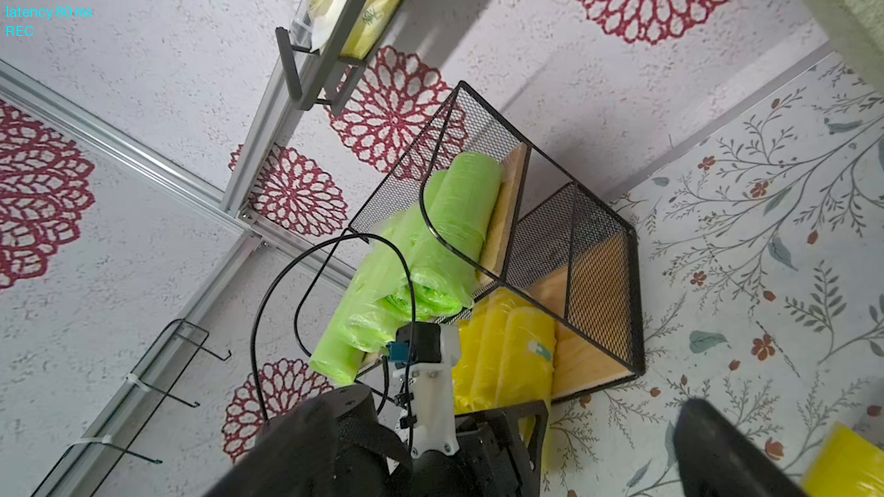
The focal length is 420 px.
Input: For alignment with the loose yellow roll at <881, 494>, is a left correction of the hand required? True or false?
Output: false
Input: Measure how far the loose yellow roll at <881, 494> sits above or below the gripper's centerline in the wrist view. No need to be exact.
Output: down 11 cm
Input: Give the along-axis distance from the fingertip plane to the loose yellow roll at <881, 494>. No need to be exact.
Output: approximately 5 cm
